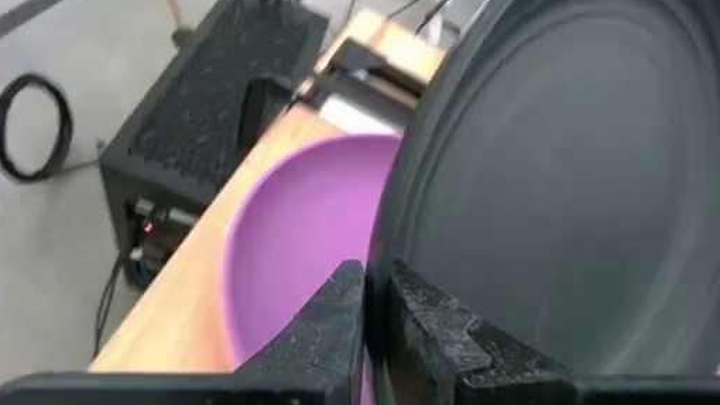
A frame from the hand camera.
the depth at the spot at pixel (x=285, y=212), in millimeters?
234
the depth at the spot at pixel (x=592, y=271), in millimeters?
159
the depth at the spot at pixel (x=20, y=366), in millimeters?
856
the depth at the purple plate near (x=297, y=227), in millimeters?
237
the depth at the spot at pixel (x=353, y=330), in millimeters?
70
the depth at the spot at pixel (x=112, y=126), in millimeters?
1207
